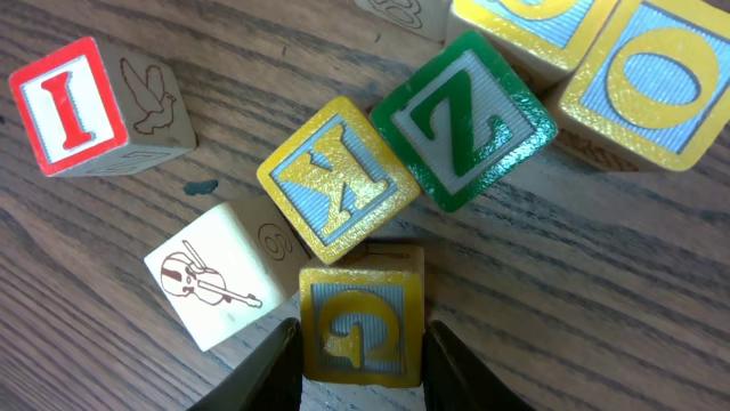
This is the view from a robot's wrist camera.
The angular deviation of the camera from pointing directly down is 11°.
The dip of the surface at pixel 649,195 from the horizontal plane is 0°.
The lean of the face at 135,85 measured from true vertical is 1°.
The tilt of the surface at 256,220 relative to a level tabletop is 90°.
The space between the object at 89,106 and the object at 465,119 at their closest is 0.06 m.
